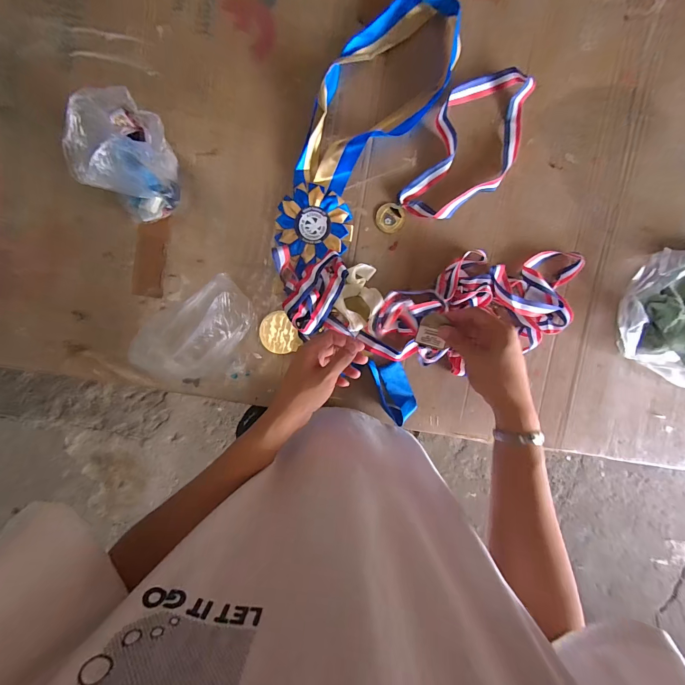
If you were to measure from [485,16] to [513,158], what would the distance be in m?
0.234

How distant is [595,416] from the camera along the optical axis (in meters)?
0.615

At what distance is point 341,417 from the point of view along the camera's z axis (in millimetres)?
526

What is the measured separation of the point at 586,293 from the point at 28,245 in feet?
3.141

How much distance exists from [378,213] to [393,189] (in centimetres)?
4.7

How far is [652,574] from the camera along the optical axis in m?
1.507

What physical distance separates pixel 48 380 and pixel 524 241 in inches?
64.60

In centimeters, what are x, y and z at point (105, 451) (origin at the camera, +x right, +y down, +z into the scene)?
(-94.5, 43.4, 135.5)

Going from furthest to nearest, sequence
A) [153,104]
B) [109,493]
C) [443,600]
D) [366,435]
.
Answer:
1. [109,493]
2. [153,104]
3. [366,435]
4. [443,600]

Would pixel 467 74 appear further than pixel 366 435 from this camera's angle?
Yes

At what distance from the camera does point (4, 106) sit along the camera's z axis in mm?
542

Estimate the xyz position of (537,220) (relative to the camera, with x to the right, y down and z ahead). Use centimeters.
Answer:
(33.5, -21.0, 58.5)

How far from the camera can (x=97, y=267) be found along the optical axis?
568 millimetres

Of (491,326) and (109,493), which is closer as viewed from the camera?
(491,326)

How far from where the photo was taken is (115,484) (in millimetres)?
1354

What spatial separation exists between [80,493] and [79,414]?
0.359 metres

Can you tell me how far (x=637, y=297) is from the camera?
57.5 cm

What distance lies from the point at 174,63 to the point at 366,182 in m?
0.368

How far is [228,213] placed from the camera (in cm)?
56.7

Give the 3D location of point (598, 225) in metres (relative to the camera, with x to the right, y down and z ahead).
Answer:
(0.440, -0.202, 0.584)

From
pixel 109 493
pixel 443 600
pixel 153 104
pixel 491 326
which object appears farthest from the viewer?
pixel 109 493

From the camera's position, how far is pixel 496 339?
0.379 metres
